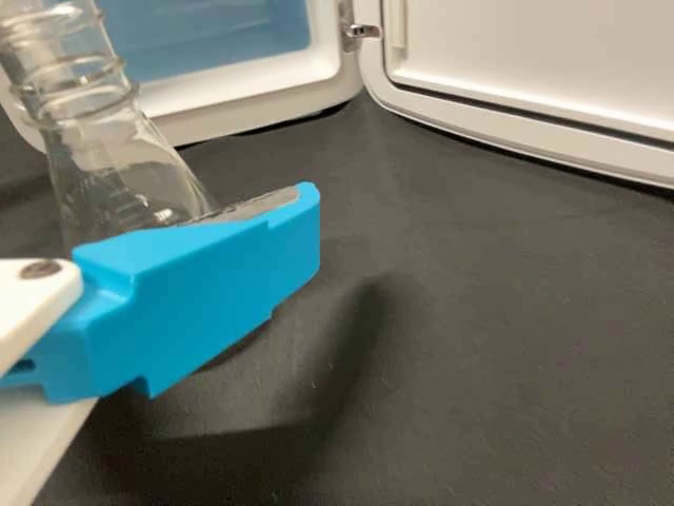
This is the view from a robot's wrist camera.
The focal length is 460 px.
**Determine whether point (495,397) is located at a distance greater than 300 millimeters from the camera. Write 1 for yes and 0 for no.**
0

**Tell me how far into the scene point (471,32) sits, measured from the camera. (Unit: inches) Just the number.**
11.3

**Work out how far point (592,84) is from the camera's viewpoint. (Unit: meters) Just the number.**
0.248

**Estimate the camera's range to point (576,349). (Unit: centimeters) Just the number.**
18.1

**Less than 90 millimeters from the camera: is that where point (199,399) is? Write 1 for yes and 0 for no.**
0

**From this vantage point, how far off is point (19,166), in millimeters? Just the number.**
380

